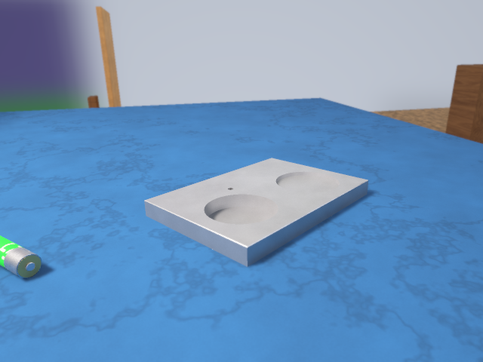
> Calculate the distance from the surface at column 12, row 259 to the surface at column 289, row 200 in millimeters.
around 180 mm
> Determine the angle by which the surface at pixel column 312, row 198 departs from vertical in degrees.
around 90 degrees
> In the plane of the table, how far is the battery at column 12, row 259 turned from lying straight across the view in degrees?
around 34 degrees
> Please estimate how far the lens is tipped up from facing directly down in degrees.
around 70 degrees
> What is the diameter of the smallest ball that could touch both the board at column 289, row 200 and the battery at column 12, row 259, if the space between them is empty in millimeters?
around 83 mm
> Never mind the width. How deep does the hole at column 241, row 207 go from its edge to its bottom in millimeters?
around 11 mm
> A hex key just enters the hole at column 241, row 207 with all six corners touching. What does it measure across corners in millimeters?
around 53 mm
